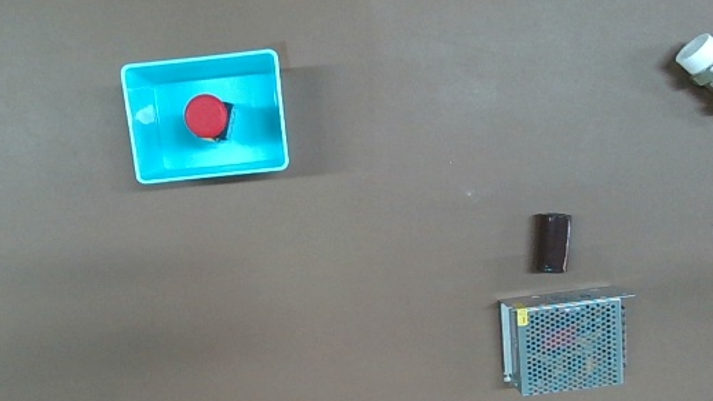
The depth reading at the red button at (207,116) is 19 inches.
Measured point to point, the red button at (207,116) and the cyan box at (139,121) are 3 inches apart.
